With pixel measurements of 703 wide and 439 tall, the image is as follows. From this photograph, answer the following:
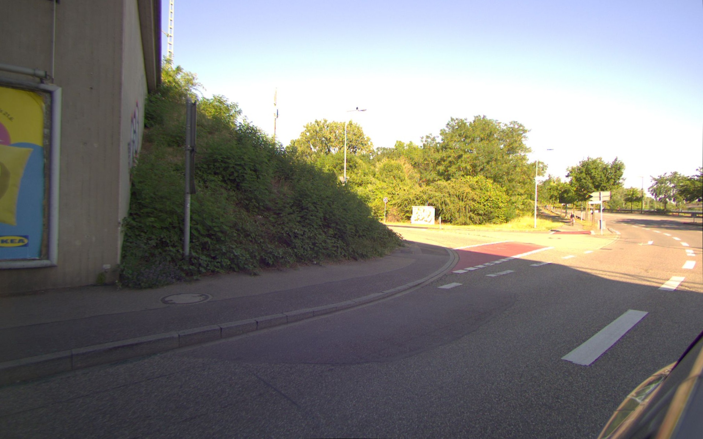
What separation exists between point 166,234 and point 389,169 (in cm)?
4513

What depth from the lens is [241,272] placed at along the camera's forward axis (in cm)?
752

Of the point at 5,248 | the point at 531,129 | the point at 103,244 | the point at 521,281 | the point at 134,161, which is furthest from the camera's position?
the point at 531,129

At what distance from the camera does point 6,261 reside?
5.39 m

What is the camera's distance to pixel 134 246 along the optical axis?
711 cm

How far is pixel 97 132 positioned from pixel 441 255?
34.2ft

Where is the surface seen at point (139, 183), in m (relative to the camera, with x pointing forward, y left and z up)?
(8.21, 4.68, 0.69)

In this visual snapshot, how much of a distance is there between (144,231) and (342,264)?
15.1ft

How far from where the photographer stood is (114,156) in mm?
6264

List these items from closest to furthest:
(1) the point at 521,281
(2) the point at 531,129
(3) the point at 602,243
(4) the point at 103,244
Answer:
(4) the point at 103,244, (1) the point at 521,281, (3) the point at 602,243, (2) the point at 531,129

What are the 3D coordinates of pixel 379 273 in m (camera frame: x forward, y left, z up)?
(8.53, -0.77, -1.30)

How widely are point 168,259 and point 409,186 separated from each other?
4366 cm

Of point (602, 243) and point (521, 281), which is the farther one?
point (602, 243)

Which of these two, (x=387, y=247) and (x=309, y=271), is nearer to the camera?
(x=309, y=271)

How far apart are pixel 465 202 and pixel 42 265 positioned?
40203 millimetres

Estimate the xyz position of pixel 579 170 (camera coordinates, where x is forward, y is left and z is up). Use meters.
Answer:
(43.43, -27.79, 5.20)

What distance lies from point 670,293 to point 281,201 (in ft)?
29.8

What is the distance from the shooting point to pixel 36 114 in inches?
220

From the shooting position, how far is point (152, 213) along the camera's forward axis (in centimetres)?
760

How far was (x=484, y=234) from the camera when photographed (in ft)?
81.3

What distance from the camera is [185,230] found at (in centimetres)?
747

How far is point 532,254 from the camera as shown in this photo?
45.0 feet

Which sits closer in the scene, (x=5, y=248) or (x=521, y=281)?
(x=5, y=248)
